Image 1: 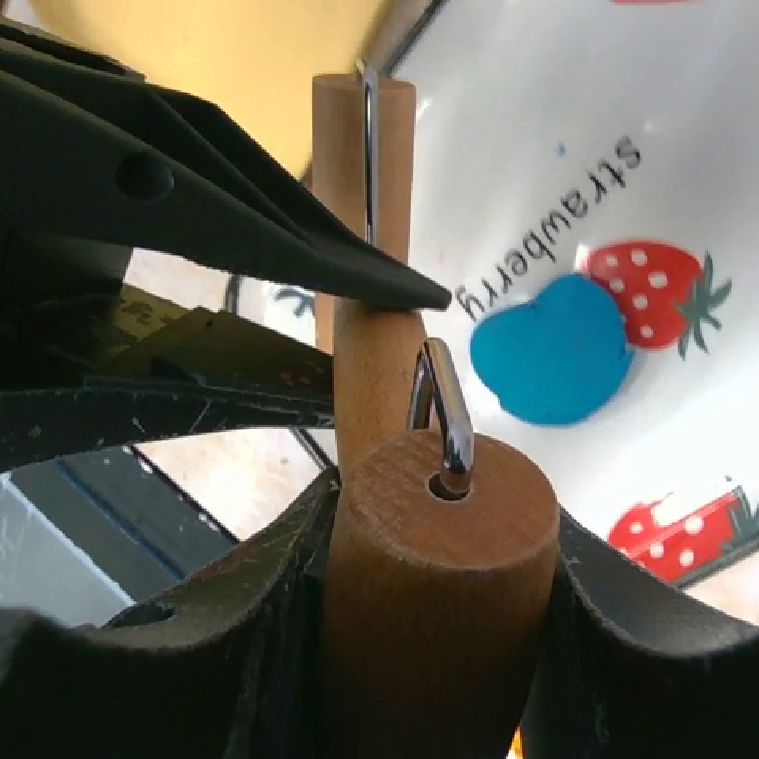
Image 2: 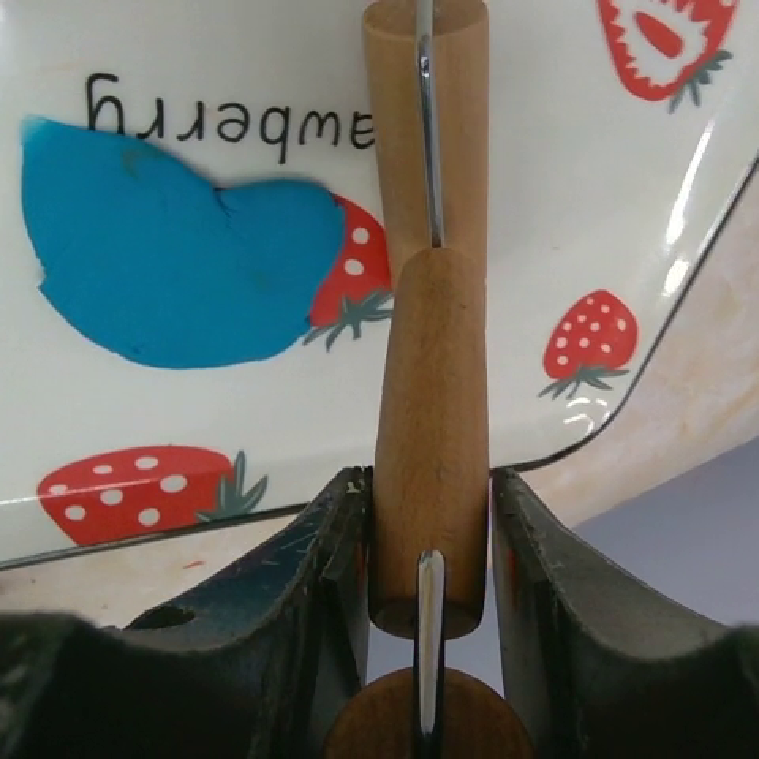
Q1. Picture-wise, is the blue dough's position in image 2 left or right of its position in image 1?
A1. Left.

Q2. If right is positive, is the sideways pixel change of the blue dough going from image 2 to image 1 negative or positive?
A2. Positive.

